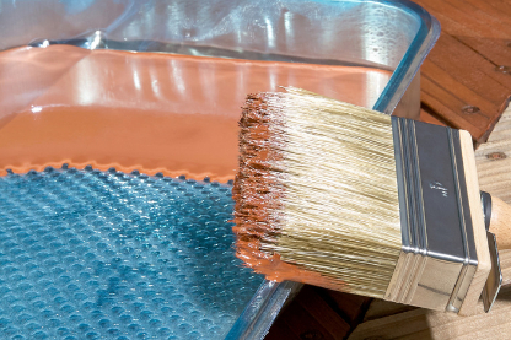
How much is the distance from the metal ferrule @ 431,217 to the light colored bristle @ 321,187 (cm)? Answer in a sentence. The Euclidean distance from the metal ferrule @ 431,217 to the light colored bristle @ 321,187 measures 4.8 centimeters.
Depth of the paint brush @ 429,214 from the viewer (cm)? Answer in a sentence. Seen from the camera, the paint brush @ 429,214 lies at a depth of 50.7 centimeters.
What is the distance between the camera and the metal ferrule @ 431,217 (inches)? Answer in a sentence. The metal ferrule @ 431,217 lies at roughly 19.9 inches from the camera.
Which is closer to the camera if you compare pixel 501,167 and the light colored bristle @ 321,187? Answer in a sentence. Pixel 501,167 and the light colored bristle @ 321,187 differ in depth, and the closer of them is the light colored bristle @ 321,187.
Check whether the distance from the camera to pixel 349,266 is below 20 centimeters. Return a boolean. false
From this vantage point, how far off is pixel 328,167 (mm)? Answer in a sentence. From the lens, pixel 328,167 is about 515 millimeters away.
